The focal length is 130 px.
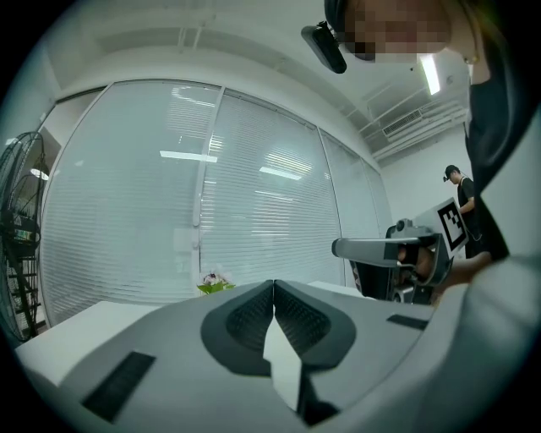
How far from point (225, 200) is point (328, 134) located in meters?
1.464

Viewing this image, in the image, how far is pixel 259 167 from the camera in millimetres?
780

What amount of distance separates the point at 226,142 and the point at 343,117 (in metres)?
2.433

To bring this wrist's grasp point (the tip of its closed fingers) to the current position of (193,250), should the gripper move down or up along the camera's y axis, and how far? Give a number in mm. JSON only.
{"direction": "down", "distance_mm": 104}

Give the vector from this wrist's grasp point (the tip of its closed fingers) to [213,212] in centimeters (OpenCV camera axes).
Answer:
(-29.6, -7.0, 48.8)

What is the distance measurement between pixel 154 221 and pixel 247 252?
47.2cm

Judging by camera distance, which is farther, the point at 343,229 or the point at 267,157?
the point at 343,229

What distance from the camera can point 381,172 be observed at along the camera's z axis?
2.156 meters

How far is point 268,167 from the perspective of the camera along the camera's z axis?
31.73 inches

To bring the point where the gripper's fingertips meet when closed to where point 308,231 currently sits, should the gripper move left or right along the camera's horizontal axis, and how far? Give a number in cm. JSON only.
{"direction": "right", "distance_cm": 24.6}

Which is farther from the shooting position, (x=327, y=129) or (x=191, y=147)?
(x=327, y=129)

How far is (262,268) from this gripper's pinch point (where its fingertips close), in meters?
0.586

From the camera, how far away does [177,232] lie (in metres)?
0.502

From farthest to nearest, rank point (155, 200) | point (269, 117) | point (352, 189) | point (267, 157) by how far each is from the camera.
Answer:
1. point (352, 189)
2. point (269, 117)
3. point (267, 157)
4. point (155, 200)

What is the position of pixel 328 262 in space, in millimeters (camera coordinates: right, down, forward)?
(421, 345, 869)

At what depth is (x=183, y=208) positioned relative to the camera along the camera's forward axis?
1.756 ft

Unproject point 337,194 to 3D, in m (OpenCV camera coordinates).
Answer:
(0.611, -0.196, 1.093)

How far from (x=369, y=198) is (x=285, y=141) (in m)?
1.400

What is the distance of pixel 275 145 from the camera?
882 mm

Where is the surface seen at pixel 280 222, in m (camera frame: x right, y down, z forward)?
(0.052, 0.040, 0.757)

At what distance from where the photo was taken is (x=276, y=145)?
88.8 cm

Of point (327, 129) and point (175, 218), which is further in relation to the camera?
point (327, 129)

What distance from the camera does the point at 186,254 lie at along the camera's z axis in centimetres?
50.3

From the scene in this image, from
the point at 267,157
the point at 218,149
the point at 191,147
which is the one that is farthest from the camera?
the point at 267,157

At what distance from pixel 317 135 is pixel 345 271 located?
1.363 meters

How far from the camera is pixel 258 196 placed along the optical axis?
0.730m

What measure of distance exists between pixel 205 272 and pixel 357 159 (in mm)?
2201
